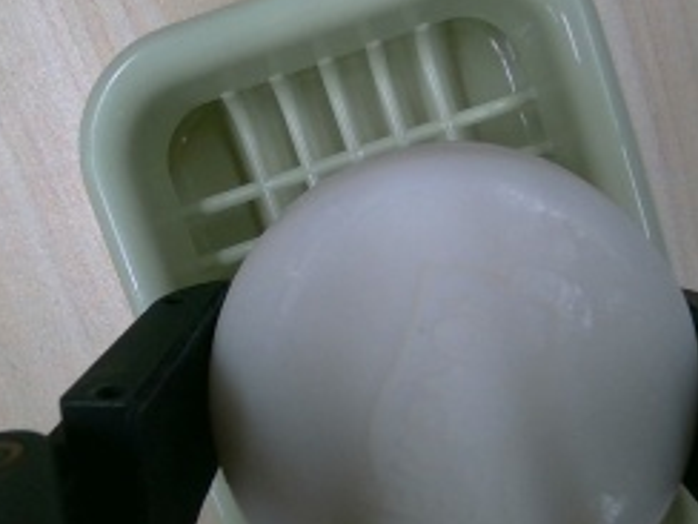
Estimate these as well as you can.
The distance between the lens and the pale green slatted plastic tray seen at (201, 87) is ten centimetres.
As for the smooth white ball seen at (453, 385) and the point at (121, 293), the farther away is the point at (121, 293).
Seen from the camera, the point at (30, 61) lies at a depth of thirteen centimetres.
